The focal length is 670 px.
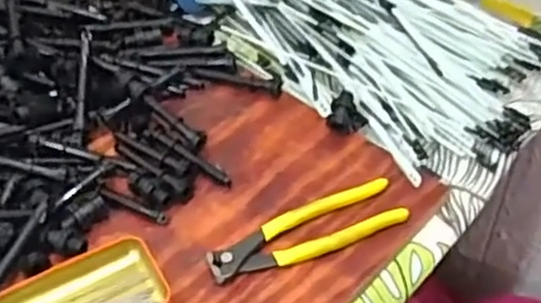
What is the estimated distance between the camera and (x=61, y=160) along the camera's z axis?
606 millimetres

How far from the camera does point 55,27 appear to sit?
2.316ft

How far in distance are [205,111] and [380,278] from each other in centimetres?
24.5

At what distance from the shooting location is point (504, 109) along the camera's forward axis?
24.40 inches

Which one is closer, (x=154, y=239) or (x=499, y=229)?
(x=154, y=239)

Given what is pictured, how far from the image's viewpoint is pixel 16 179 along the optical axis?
1.916ft

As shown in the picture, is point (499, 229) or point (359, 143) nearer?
point (359, 143)

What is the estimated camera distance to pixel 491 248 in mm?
1026

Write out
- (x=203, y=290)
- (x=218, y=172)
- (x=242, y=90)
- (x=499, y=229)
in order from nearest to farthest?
(x=203, y=290), (x=218, y=172), (x=242, y=90), (x=499, y=229)

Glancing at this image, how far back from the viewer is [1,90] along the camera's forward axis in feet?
2.062

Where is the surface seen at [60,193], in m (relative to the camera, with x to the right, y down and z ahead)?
(-0.180, 0.037, 0.591)

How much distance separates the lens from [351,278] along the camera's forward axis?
20.56 inches

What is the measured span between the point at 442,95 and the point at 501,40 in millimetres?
107

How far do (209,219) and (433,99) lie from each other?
23.7 centimetres

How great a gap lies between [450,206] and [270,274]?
17.7cm

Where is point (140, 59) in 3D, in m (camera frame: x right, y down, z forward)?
(-0.131, -0.091, 0.701)

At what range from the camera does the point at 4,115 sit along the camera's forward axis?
61.7cm

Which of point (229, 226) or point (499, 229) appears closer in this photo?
point (229, 226)

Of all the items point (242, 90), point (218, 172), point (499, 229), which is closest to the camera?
point (218, 172)

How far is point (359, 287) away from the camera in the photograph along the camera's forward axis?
0.524 meters

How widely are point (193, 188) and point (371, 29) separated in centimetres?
23.1

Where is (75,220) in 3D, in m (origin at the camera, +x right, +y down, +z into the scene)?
(-0.159, 0.058, 0.560)

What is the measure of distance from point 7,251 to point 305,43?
1.133 ft
